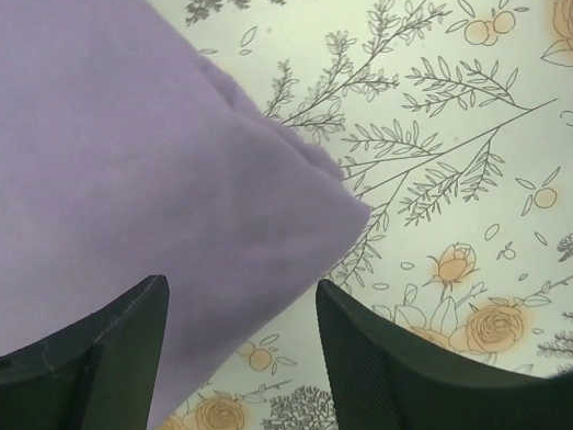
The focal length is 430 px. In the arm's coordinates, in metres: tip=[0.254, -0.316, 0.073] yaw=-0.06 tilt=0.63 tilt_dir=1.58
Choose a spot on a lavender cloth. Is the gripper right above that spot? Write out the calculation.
Lavender cloth: at (83, 160)
Spot straight below the gripper: (243, 257)
Offset right in the picture ≈ -0.065 m
Offset up in the picture ≈ 0.041 m
Picture right, in the arm's axes = (cos(yaw), sin(yaw)) = (cos(-0.06), sin(-0.06)) = (0.998, -0.060)
Picture up, in the arm's axes = (-sin(yaw), cos(yaw)) = (0.060, 0.998)
Move = offset right * picture right + offset up * picture up = -0.065 * (0.998, -0.060) + 0.041 * (0.060, 0.998) = (-0.062, 0.045) m
Goal = tip + move = (0.254, -0.316) + (-0.062, 0.045) = (0.192, -0.271) m
Length of the move = sqrt((-0.062)^2 + 0.045^2) = 0.077 m
Lined up (within 0.02 m)? 0.077 >= 0.02, so no
